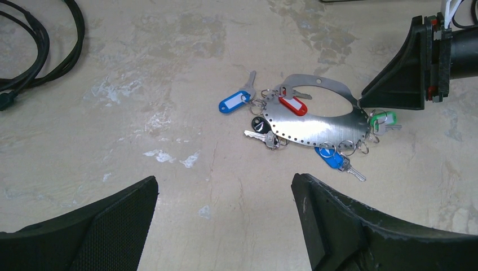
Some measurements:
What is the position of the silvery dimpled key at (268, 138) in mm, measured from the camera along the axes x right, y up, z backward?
(36, -1, -348)
